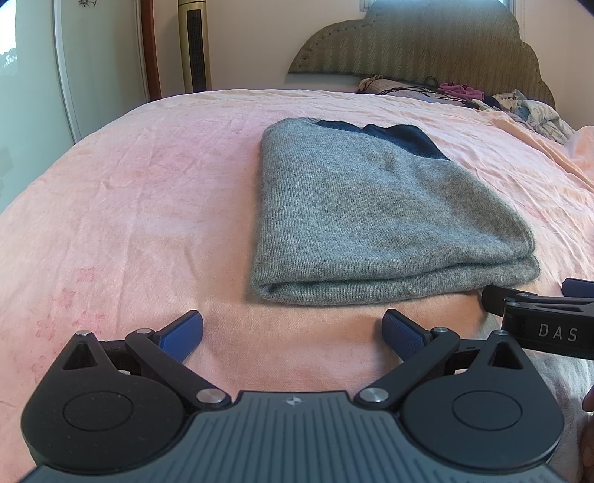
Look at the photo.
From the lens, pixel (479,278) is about 15 cm away.
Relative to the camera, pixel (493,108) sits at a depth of 95 cm.
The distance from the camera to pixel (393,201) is 18 cm.
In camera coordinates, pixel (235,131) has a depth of 37 cm.
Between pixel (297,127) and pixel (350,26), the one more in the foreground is pixel (297,127).
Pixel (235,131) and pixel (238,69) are 113 cm apart.
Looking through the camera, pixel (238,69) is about 120 cm away.
